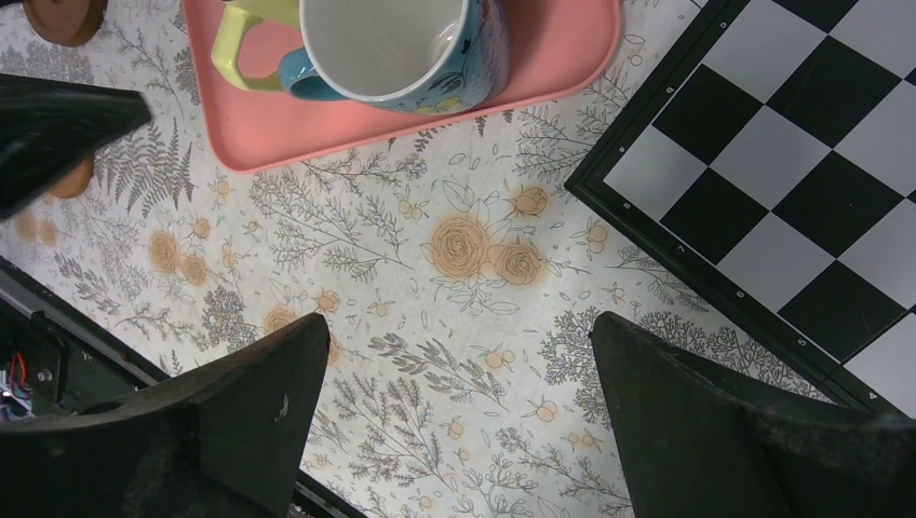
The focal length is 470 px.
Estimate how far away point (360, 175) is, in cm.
33.0
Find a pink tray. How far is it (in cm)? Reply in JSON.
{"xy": [271, 130], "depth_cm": 35.1}
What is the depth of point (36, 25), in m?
0.428
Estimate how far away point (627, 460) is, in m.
0.119
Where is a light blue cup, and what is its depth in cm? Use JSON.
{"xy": [408, 56], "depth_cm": 27.2}
